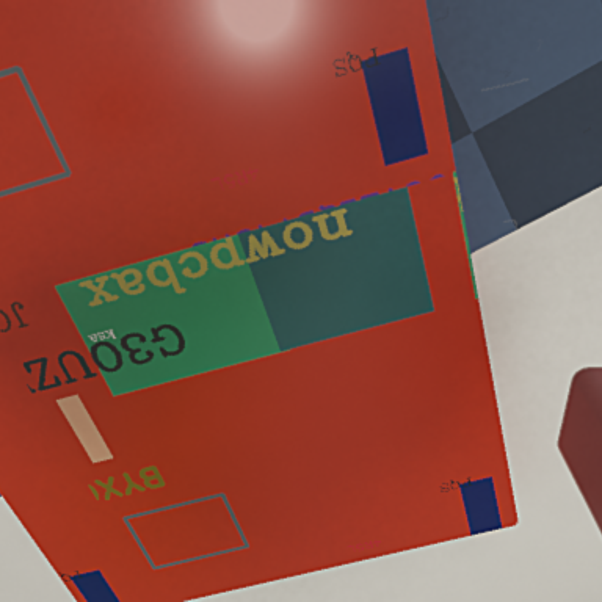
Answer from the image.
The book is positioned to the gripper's left.
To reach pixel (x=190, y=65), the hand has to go left.
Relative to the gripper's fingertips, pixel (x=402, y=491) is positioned 0.042 m right, 0.101 m down and 0.088 m forward.
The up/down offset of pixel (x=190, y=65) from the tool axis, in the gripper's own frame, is 0.033 m up.
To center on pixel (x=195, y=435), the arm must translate left.
